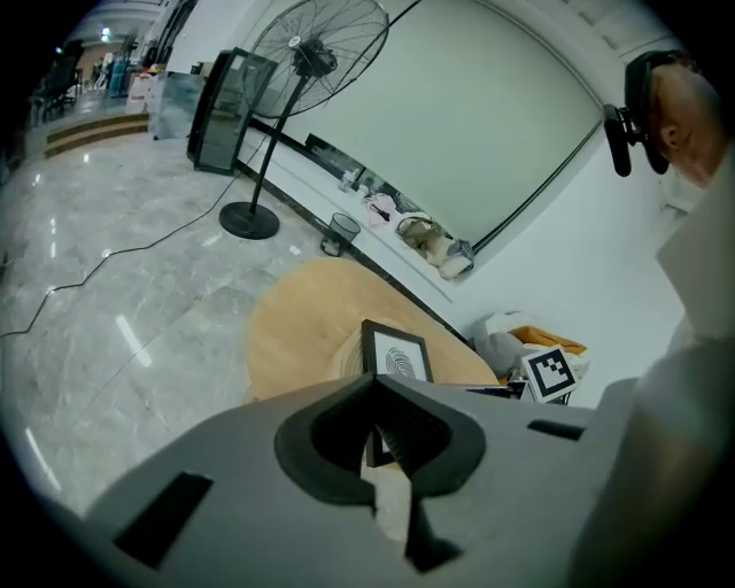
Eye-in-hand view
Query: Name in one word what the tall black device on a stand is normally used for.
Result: Cooling
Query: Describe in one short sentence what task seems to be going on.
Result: A gripper seems to be handling a black picture frame at a round wooden table.
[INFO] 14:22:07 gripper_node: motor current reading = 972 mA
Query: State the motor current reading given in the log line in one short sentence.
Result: The motor current reading is 972 mA.
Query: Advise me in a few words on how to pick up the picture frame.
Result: Grip its edge gently, avoiding the front.
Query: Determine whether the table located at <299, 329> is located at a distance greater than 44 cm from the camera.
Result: No
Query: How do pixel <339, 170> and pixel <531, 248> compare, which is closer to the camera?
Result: Pixel <531, 248>
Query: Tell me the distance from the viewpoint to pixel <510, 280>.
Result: 114.1 cm
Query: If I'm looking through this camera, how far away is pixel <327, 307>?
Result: 39.0 cm
